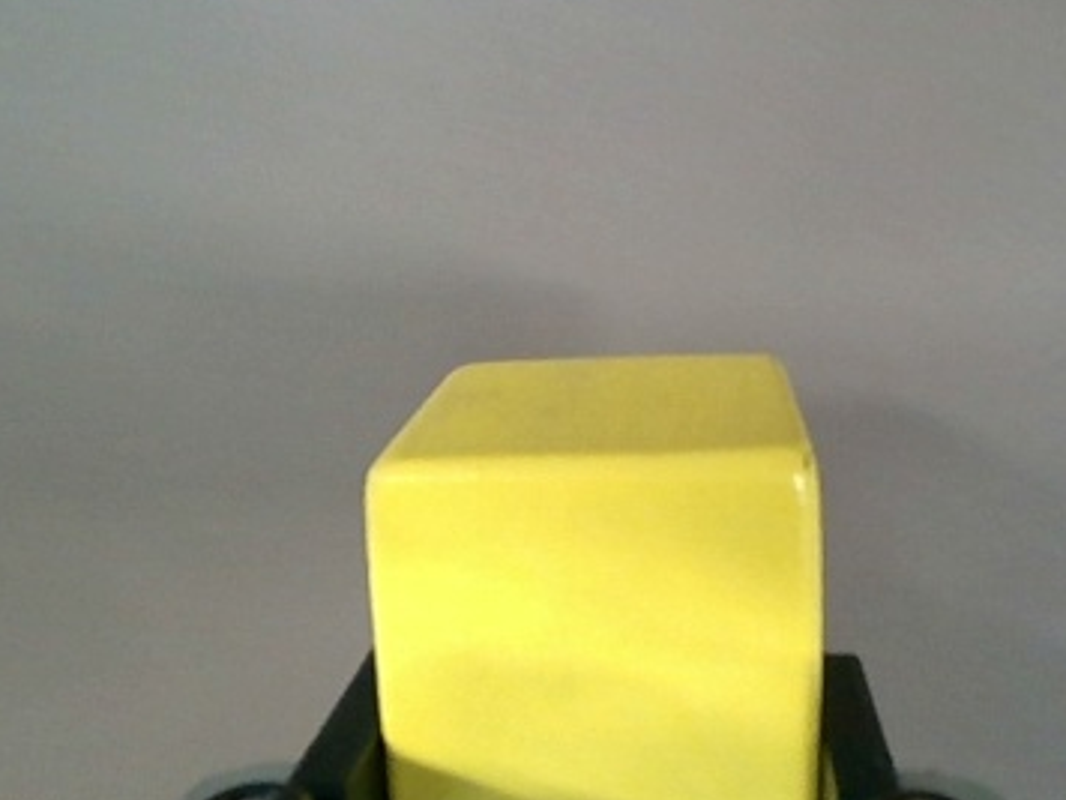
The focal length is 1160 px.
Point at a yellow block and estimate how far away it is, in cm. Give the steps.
Pixel: (588, 528)
Endpoints: (374, 617), (820, 603)
Apparent span = √((820 - 374)² + (617 - 603)²) = 446 px
Physical span ≈ 4.8 cm
Depth = focal length × physical span / apparent span = 1160 × 4.8 / 446 = 12.5 cm
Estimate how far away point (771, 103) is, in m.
0.222
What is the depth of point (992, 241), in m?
0.226
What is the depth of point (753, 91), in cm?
22.2
